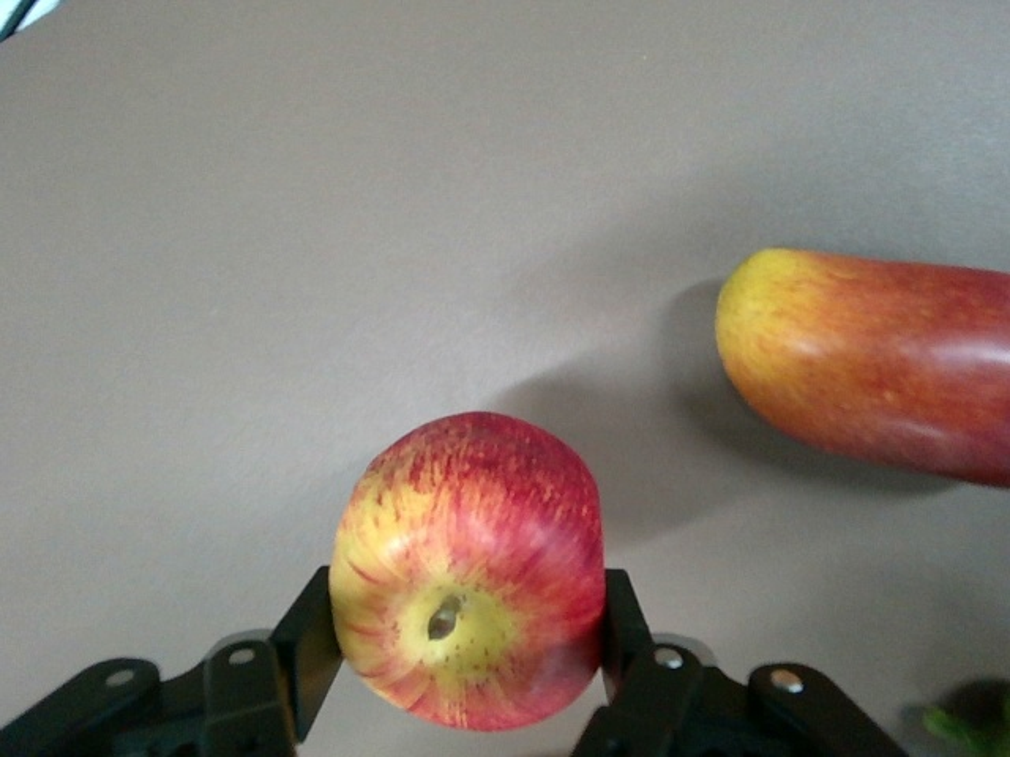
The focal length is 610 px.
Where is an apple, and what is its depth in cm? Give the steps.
Location: (467, 571)
Edges: (467, 413), (467, 727)
Size in pixels = 727 − 413 = 314 px
Actual size ≈ 7.3 cm
Distance from the camera = focal length × actual size / size in pixels = 610 × 7.3 / 314 = 14.2 cm
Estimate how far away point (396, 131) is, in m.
0.241
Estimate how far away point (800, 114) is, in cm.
21.8
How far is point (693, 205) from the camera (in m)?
0.226
